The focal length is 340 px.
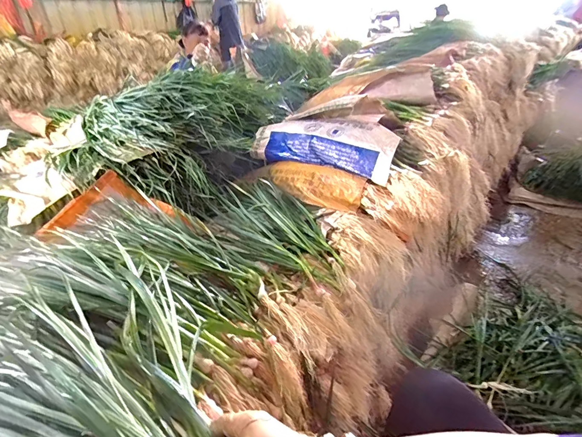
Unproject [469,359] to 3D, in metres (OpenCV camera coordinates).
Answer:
(0.503, 0.398, 0.963)

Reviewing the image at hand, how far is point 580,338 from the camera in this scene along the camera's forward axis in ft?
3.384

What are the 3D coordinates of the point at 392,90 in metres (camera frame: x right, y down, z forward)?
(0.389, -0.489, 1.311)

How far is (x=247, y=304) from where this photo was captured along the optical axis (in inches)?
26.19

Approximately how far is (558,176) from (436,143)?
1715mm

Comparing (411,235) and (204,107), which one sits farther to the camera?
(204,107)

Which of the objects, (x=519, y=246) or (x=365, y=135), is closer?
(x=365, y=135)

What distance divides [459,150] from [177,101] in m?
0.940

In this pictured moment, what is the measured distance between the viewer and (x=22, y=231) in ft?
2.986

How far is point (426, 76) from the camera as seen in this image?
1284mm

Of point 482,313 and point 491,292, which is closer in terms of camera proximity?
point 482,313

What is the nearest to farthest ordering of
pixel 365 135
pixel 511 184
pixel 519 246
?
pixel 365 135
pixel 519 246
pixel 511 184

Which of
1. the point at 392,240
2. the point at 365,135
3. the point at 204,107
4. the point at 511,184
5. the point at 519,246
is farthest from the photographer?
the point at 511,184

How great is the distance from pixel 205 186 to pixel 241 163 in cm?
21.8

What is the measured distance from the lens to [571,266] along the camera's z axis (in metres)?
1.481

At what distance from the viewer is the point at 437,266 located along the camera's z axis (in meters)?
1.230

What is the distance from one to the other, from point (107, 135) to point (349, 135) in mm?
840

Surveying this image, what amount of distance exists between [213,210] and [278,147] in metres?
0.344

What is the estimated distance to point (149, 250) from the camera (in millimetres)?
777

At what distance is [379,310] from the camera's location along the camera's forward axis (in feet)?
2.592

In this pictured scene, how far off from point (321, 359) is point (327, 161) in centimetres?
66.2

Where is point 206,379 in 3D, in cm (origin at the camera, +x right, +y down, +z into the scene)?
(-12.4, 23.5, 50.0)

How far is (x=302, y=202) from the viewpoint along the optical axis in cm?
107.5
